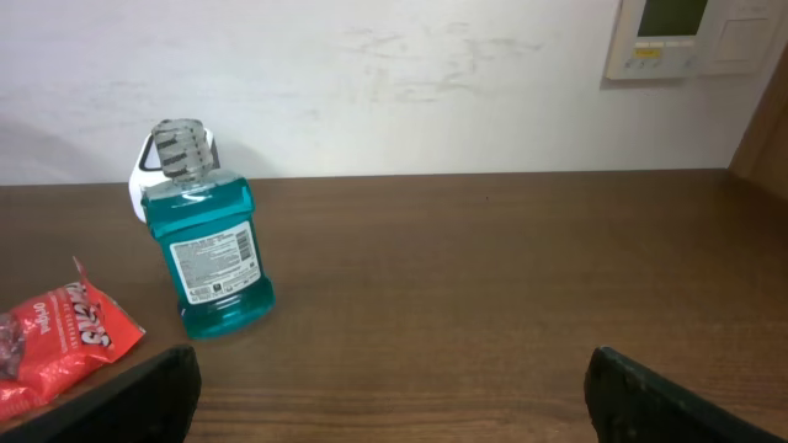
[request] gap between jaw tips and the red snack packet at [69, 331]? (in meters) Leave out the unit.
[reply] 0.318
